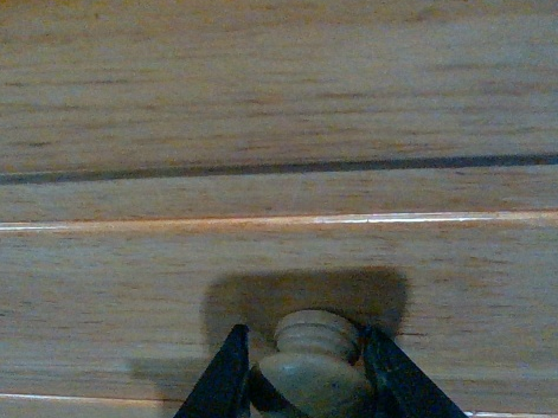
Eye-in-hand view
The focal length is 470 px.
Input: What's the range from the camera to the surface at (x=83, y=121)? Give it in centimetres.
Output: 7
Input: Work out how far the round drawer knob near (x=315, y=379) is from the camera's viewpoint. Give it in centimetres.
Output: 8
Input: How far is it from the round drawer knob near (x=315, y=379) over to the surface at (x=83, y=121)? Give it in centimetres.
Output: 6
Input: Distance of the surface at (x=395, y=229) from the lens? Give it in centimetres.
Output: 8
